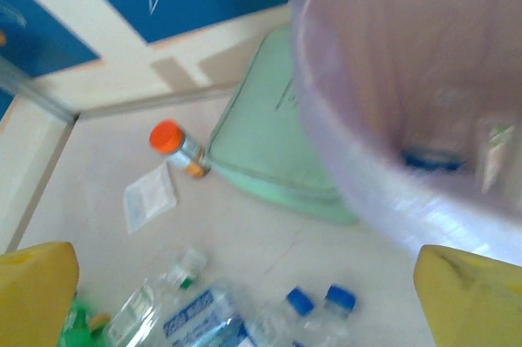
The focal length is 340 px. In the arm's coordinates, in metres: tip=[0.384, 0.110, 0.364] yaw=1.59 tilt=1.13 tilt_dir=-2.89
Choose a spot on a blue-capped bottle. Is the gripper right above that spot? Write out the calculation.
Blue-capped bottle: pixel (430, 160)
Going straight down, the gripper lands at: (393, 343)
Offset right in the image ~ 0.079 m
Offset up in the image ~ 0.150 m
Image right, in the arm's axes = (cos(yaw), sin(yaw)) = (cos(1.59), sin(1.59)) = (-0.019, 1.000)
Image up, in the arm's axes = (-sin(yaw), cos(yaw)) = (-1.000, -0.019)
Move = offset right * image right + offset up * image up = 0.079 * (-0.019, 1.000) + 0.150 * (-1.000, -0.019) = (-0.152, 0.076) m
Goal = tip + move = (0.384, 0.110) + (-0.152, 0.076) = (0.232, 0.186) m
Length of the move = sqrt((-0.152)**2 + 0.076**2) = 0.170 m
Lined up (within 0.02 m)? 0.170 >= 0.02, so no
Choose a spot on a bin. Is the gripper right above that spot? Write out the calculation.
Bin: pixel (383, 77)
Going straight down, the gripper lands at: (393, 343)
Offset right in the image ~ 0.056 m (measured in the arm's xy plane; from this camera angle, the point appears left of the landing spot)
Offset up in the image ~ 0.200 m
Image right, in the arm's axes = (cos(yaw), sin(yaw)) = (cos(1.59), sin(1.59)) = (-0.019, 1.000)
Image up, in the arm's axes = (-sin(yaw), cos(yaw)) = (-1.000, -0.019)
Move = offset right * image right + offset up * image up = 0.056 * (-0.019, 1.000) + 0.200 * (-1.000, -0.019) = (-0.201, 0.052) m
Goal = tip + move = (0.384, 0.110) + (-0.201, 0.052) = (0.183, 0.162) m
Length of the move = sqrt((-0.201)**2 + 0.052**2) = 0.208 m
Lined up (within 0.02 m)? 0.208 >= 0.02, so no
